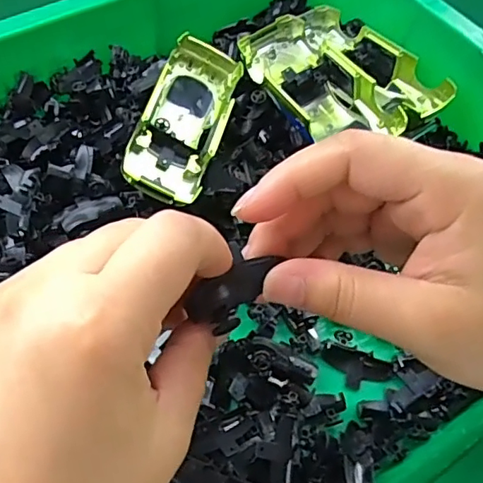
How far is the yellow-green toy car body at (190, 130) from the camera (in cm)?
36.5
